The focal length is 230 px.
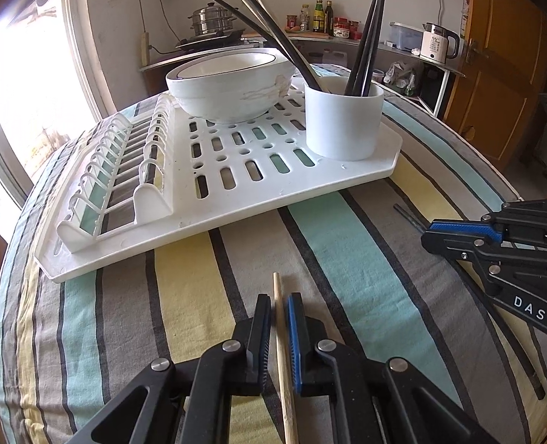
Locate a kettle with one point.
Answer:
(437, 46)

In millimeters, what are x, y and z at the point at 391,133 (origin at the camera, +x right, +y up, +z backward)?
(122, 95, -207)

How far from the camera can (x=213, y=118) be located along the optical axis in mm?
236

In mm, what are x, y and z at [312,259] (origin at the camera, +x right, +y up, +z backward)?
(25, -24, -144)

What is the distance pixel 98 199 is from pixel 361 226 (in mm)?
247

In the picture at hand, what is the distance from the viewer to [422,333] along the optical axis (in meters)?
0.11

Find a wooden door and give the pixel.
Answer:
(499, 64)

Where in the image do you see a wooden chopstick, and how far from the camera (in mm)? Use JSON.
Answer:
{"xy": [281, 317], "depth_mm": 115}

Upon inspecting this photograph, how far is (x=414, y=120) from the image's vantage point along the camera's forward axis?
279mm

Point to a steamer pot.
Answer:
(211, 21)

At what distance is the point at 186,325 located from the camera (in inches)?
4.74

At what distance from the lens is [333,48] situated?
3.766 ft

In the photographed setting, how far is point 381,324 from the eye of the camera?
114mm

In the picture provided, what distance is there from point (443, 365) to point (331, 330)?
79 mm

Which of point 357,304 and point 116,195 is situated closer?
point 357,304

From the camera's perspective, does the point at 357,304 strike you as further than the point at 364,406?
Yes

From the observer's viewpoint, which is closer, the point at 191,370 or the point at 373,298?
the point at 191,370

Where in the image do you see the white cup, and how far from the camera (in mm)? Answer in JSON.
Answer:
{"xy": [343, 119], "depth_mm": 160}

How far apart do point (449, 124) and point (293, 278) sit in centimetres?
161.6

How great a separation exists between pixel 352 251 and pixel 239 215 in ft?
0.26

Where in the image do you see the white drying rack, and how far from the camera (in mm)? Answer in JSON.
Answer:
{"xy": [247, 174], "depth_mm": 190}

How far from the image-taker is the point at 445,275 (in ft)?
0.42

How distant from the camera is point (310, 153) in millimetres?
202
